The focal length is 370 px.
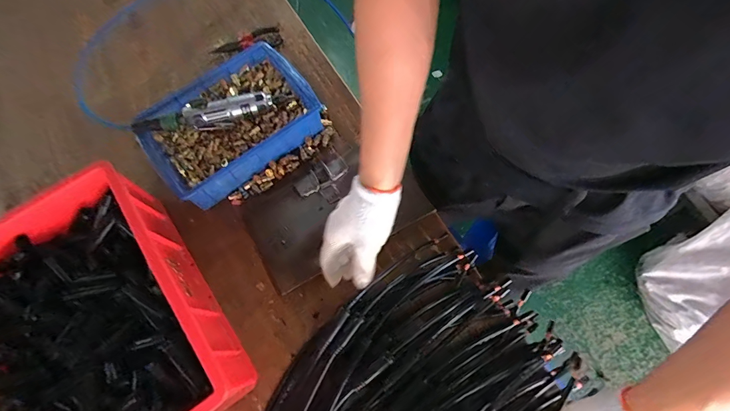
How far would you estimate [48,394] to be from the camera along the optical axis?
0.48 metres

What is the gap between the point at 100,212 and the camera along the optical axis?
580 millimetres

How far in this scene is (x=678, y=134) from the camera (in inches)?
11.22

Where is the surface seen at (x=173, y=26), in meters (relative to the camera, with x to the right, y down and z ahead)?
(-0.400, -0.372, 0.770)

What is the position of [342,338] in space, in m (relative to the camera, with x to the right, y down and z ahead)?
(-0.033, 0.196, 0.547)

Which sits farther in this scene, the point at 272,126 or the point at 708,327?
the point at 272,126

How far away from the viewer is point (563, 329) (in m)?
1.27

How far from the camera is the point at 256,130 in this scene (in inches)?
27.15

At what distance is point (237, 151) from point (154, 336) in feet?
1.11

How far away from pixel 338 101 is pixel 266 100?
5.80 inches

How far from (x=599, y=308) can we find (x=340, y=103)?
3.843ft

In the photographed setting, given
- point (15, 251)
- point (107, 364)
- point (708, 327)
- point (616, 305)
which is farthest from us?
point (616, 305)

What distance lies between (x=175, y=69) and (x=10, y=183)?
0.39 metres

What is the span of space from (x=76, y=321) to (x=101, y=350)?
5.9 centimetres

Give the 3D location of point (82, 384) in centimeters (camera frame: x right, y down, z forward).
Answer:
(-37.7, 23.8, 49.1)

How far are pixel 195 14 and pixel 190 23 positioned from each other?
22 millimetres

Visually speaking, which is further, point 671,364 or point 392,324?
point 392,324

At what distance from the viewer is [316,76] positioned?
0.79 m

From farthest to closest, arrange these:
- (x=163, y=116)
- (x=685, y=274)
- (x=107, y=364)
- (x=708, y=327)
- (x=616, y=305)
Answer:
(x=616, y=305) > (x=685, y=274) > (x=163, y=116) > (x=107, y=364) > (x=708, y=327)

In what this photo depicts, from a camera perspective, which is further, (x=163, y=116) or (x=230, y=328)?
(x=163, y=116)

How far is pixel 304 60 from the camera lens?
0.80m

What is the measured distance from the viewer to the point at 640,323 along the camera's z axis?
49.79 inches

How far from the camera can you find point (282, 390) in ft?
1.84
